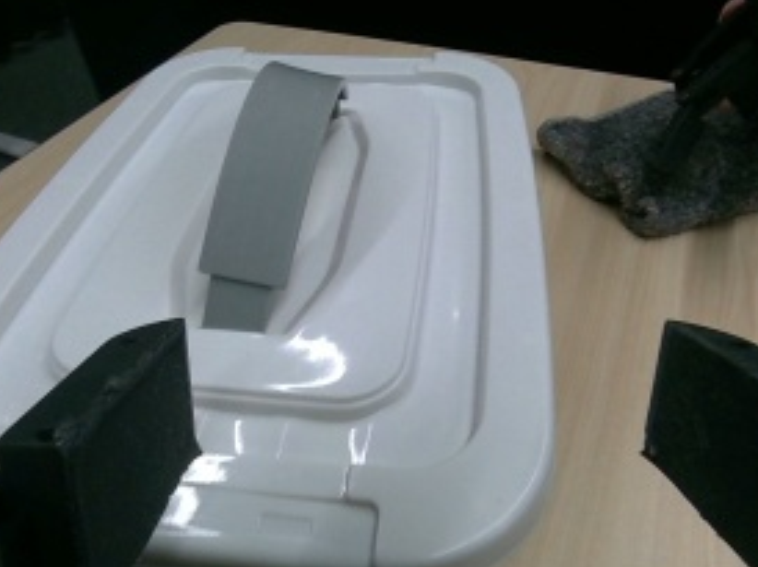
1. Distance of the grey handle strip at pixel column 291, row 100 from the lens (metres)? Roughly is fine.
0.18
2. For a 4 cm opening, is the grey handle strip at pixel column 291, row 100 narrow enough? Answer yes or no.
yes
